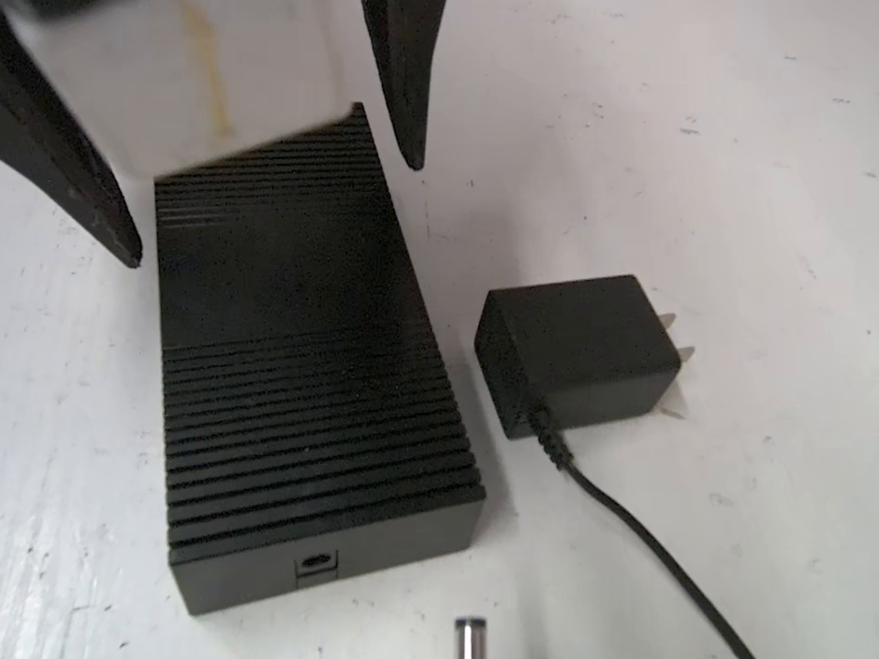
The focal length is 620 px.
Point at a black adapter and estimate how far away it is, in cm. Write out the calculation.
Pixel: (575, 352)
Endpoints: (564, 282), (590, 423)
Apparent size = √((590 - 564)² + (423 - 282)²) = 143 px
True size ≈ 3.9 cm
Distance from the camera = focal length × true size / apparent size = 620 × 3.9 / 143 = 16.9 cm
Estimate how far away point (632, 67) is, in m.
0.314
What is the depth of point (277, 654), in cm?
13.7
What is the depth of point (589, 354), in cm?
16.9
